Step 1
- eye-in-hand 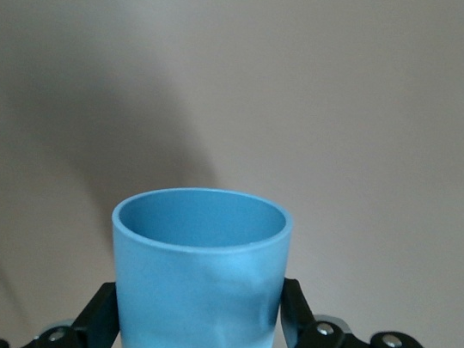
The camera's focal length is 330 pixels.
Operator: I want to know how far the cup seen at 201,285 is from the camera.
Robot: Close to 11.7 cm.
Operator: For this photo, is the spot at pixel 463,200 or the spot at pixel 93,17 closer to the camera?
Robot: Looks like the spot at pixel 93,17.
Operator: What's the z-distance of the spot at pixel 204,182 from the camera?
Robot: Somewhere near 25.9 cm.
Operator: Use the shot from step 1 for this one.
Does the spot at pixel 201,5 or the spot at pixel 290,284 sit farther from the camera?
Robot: The spot at pixel 201,5, it's more distant.
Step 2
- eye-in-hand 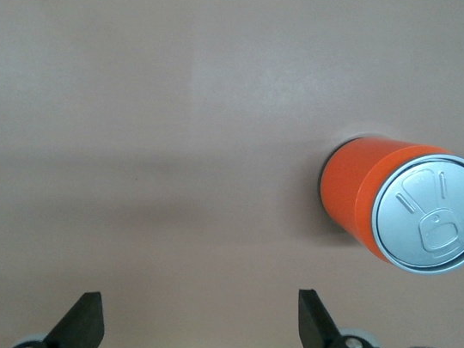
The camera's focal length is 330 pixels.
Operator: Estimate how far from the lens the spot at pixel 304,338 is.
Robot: Close to 14.2 cm.
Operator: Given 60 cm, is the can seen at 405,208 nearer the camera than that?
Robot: yes
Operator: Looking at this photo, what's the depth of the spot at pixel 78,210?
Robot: Its depth is about 62.9 cm.
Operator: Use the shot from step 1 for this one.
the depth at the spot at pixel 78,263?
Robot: About 25.0 cm from the camera.
